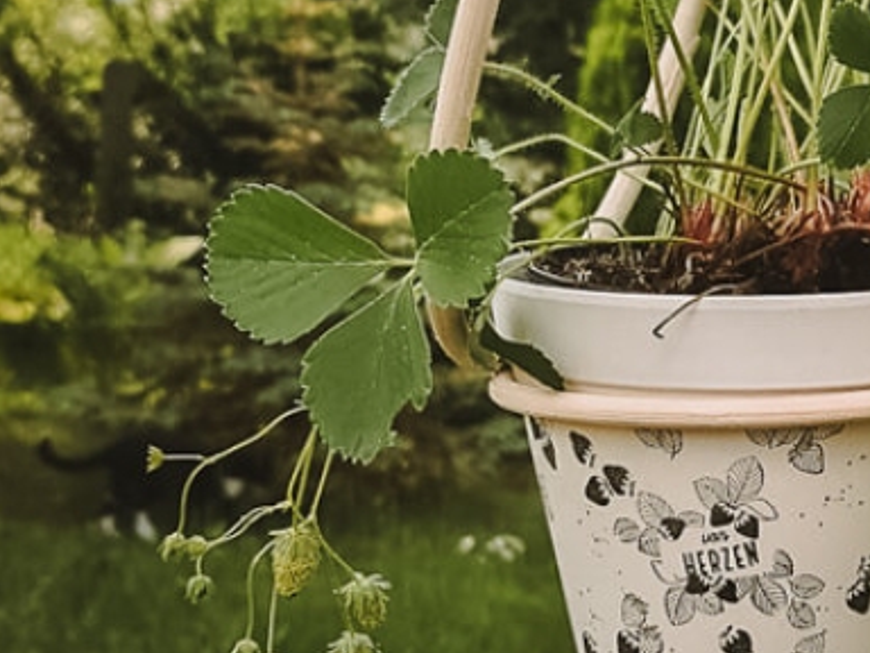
depth of the white ceramic pot
Answer in centimetres. 77.7
how far the green leaf seen at 368,375 from the white ceramic pot seen at 748,509
Answer in centimetres. 14.5
In this picture, how far from the camera is the green leaf seen at 368,375 (centimetres)? 71.7
Depth estimate for the surface at 848,529, please. Answer in centimetres. 78.8
Tell me the distance between the surface at 846,200 and the surface at 823,391. Answer in centimetres. 12.3
Work out how far the surface at 646,622 is from the surface at 848,529. Answer in centimetres. 8.1
Tell me the distance from the viewpoint to the surface at 846,200. Answer in centimetres. 86.8
